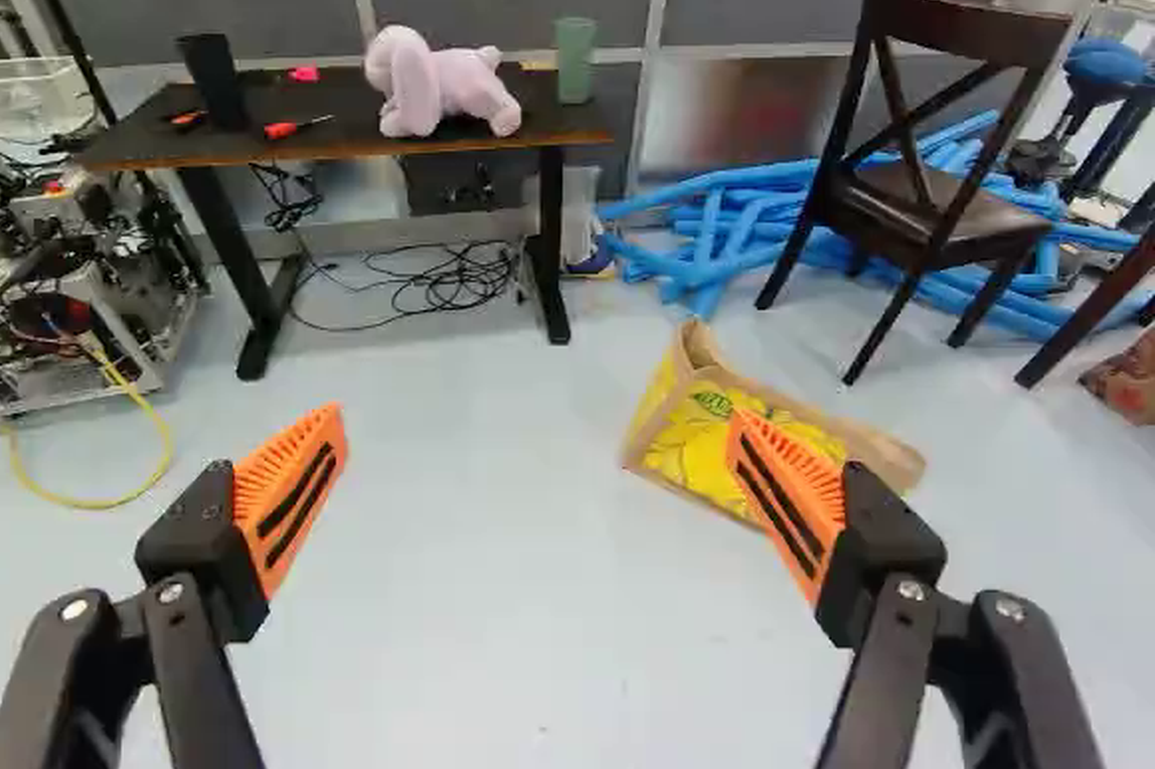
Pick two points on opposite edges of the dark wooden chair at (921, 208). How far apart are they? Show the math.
Actual span ≈ 81.2 cm
Endpoints: (870, 360), (990, 9)
Span in the image = √((990 - 870)² + (360 - 9)²) = 371 px
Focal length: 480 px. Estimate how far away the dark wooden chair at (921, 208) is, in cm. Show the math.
Depth = focal length × actual span / span in the image = 480 × 81.2 / 371 = 105.1 cm
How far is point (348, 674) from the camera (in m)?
0.822
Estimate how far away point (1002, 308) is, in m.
1.468
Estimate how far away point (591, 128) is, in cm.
103.9
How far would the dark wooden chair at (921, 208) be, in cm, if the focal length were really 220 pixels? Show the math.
Depth = focal length × actual span / span in the image = 220 × 81.2 / 371 = 48.2 cm
